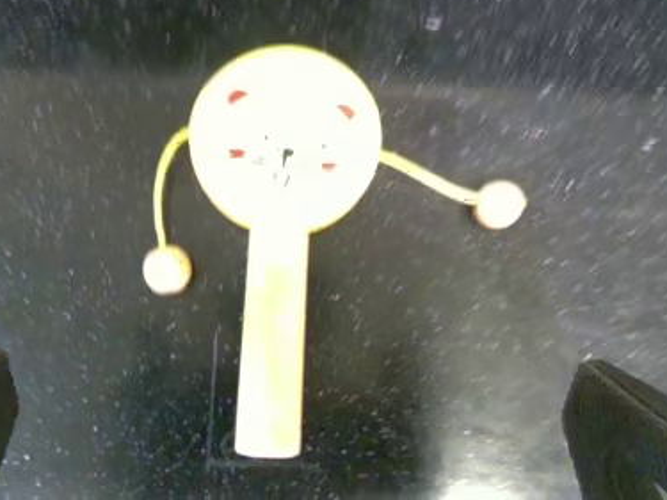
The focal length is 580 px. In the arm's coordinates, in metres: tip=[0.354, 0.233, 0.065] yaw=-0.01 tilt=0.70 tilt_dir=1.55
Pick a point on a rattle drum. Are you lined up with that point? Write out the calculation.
Rattle drum: pixel (283, 145)
Where the gripper would land if lowered straight down: (290, 349)
Gap right in the picture: about -0.004 m
Gap up in the picture: about 0.051 m
Picture right, in the arm's axes = (cos(yaw), sin(yaw)) = (cos(-0.01), sin(-0.01)) = (1.000, -0.010)
Picture up, in the arm's axes = (-sin(yaw), cos(yaw)) = (0.010, 1.000)
Move = gap right * picture right + gap up * picture up = -0.004 * (1.000, -0.010) + 0.051 * (0.010, 1.000) = (-0.003, 0.051) m
New position = tip + move = (0.354, 0.233) + (-0.003, 0.051) = (0.351, 0.284) m
Length of the move = sqrt((-0.003)^2 + 0.051^2) = 0.051 m
Lined up (within 0.02 m)? 0.051 >= 0.02, so no
